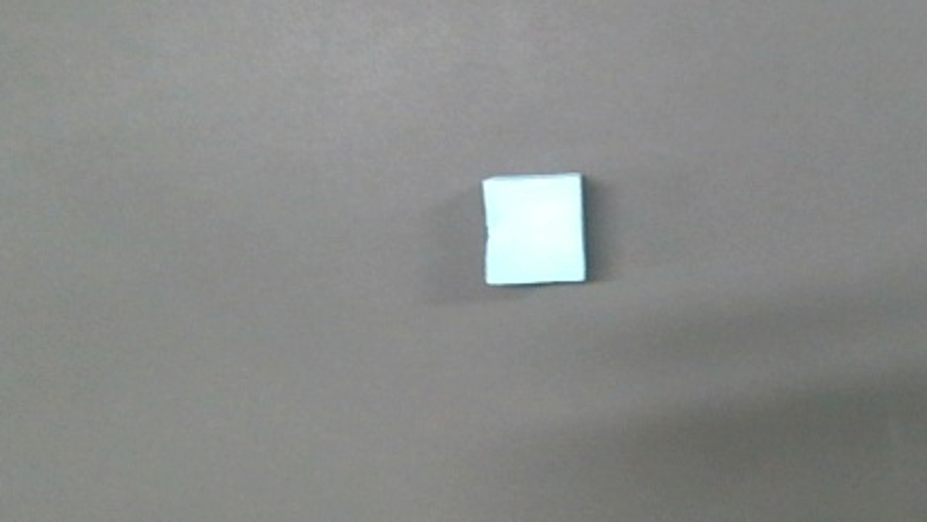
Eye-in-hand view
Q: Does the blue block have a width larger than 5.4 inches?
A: No.
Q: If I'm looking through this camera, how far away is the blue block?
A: Its depth is about 19.3 inches.
